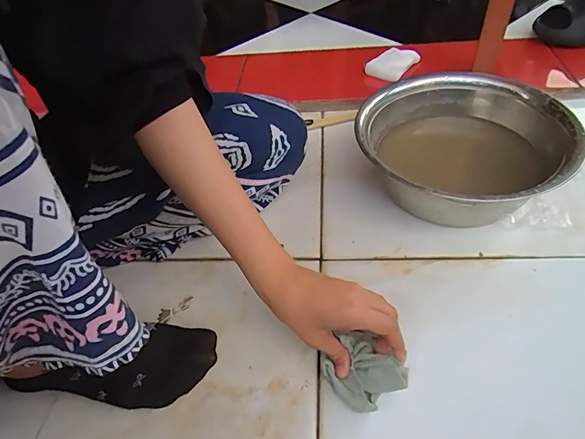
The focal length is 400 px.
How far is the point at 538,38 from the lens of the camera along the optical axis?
79.3cm

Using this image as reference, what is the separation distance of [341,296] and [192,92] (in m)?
0.230

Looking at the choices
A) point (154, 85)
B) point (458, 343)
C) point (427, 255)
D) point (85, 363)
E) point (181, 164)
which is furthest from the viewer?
point (427, 255)

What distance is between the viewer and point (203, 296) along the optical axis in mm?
485

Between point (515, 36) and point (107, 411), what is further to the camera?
point (515, 36)

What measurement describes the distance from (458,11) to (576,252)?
94.1cm

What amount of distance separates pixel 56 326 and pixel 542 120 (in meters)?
0.591

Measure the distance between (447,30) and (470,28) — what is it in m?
0.107

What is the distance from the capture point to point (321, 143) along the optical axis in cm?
66.7

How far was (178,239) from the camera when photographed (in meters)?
0.523

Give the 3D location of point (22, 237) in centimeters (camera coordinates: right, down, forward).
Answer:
(-10.3, 0.7, 15.4)

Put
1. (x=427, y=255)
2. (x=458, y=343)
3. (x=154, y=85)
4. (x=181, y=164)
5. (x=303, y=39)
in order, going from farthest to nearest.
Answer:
(x=303, y=39) → (x=427, y=255) → (x=458, y=343) → (x=181, y=164) → (x=154, y=85)

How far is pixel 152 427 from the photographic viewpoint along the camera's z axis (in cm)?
38.4

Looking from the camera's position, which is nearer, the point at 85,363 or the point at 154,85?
the point at 85,363

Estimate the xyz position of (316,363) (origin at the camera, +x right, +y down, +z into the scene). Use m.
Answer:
(0.025, 0.151, 0.421)

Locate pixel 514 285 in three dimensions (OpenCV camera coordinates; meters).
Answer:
(0.256, 0.076, 0.463)

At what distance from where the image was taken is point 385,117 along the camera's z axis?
0.542 meters

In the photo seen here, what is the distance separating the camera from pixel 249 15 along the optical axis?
156.5 cm

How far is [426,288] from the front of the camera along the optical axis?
477 mm

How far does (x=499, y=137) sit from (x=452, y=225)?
19.1 centimetres

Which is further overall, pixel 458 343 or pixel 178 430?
pixel 458 343

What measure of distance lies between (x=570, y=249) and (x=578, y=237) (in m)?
0.024

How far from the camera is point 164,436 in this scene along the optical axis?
0.378m
